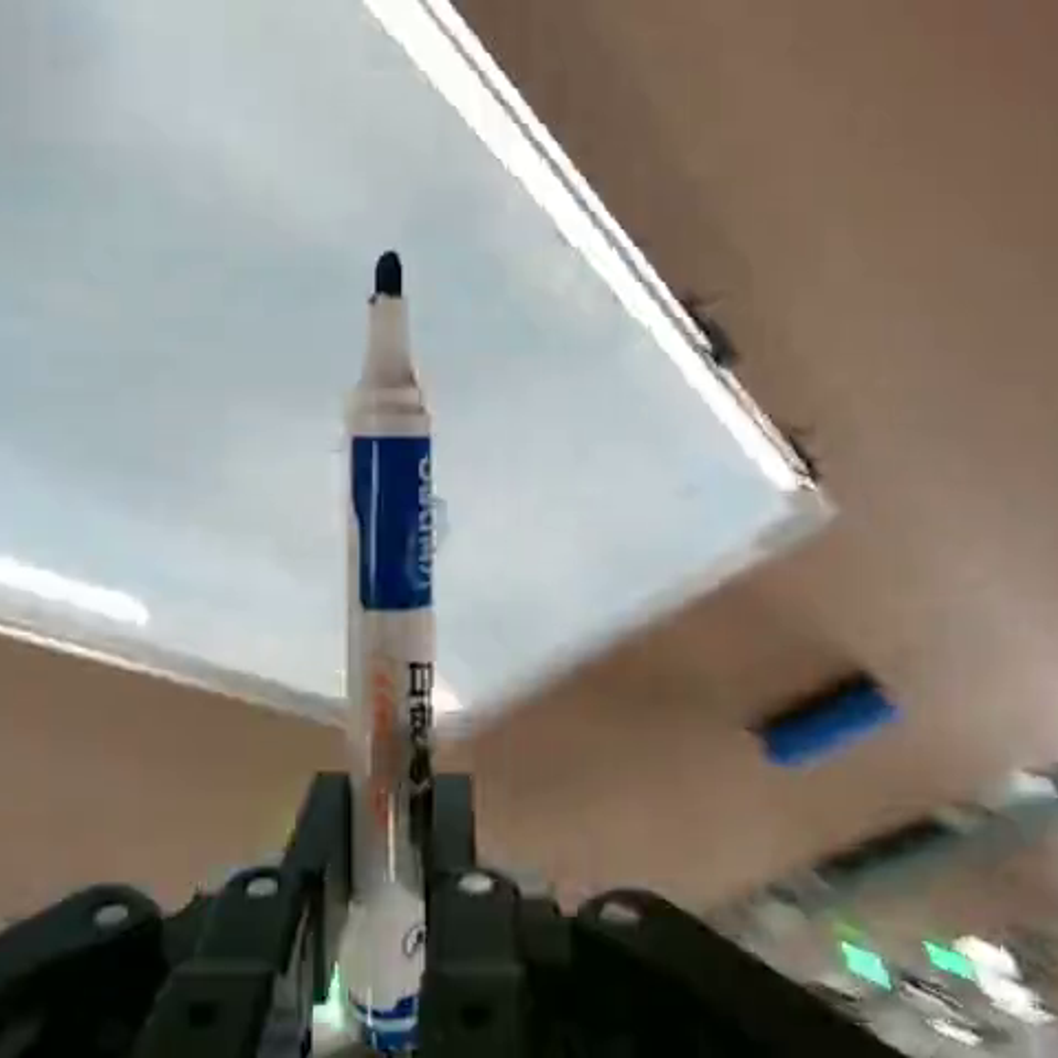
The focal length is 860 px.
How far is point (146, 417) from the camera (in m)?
0.296
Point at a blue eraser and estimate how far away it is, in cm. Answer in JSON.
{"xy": [816, 728], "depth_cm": 72.0}
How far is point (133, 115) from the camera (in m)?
0.219
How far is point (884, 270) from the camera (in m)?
0.348
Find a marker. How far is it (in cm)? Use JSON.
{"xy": [389, 682], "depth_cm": 13.3}
